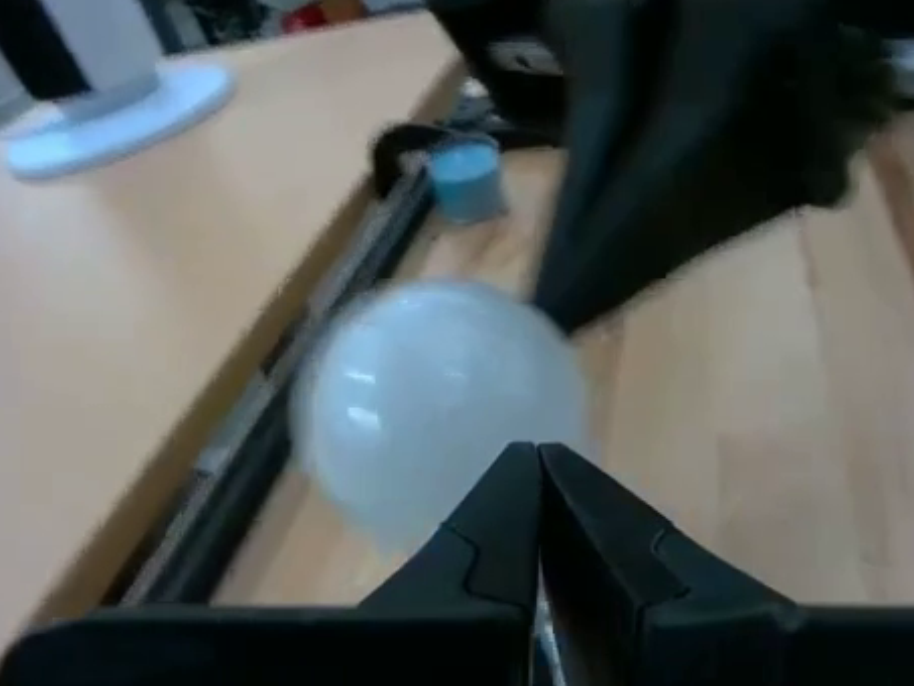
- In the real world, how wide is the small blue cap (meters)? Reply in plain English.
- It's about 0.048m across.
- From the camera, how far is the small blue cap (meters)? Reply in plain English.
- It's about 0.435m away.
